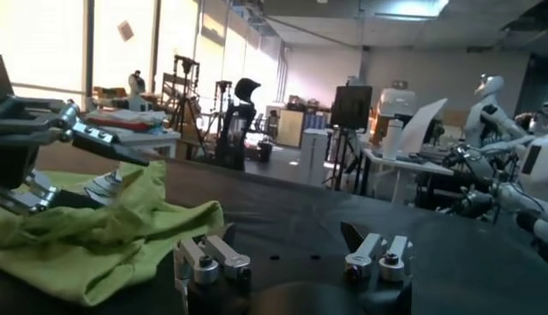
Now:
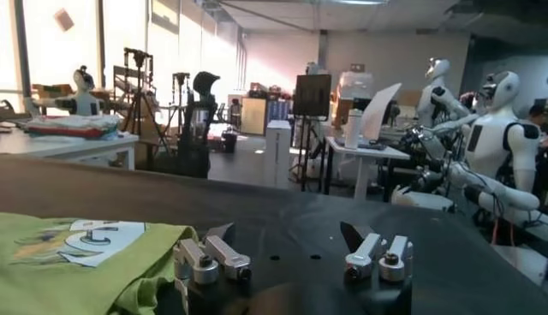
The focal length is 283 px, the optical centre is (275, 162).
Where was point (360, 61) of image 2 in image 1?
[404, 78]
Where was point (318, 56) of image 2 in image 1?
[360, 72]
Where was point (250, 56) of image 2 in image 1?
[291, 70]
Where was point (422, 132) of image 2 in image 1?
[468, 151]
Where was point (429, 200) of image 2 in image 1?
hidden
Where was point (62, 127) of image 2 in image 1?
[115, 120]
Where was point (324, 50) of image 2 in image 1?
[366, 66]
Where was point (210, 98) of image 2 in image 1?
[249, 103]
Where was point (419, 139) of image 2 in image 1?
[464, 158]
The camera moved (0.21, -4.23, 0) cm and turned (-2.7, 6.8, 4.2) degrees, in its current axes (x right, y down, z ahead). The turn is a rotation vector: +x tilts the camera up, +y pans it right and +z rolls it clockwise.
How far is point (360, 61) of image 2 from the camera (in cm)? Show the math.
Match in image 1: (404, 78)
Lens distortion: small
Without the rotation = (404, 78) rotated by (2.7, -6.8, -4.2) degrees = (360, 60)
Shift in y = 60 - 61 = -1 px, too small to triangulate
Estimated depth ≈ 702.7 cm
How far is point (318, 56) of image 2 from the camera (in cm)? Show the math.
Match in image 1: (360, 72)
Lens distortion: small
Without the rotation = (360, 72) rotated by (2.7, -6.8, -4.2) degrees = (318, 55)
Shift in y = 55 - 56 = -1 px, too small to triangulate
Estimated depth ≈ 698.4 cm
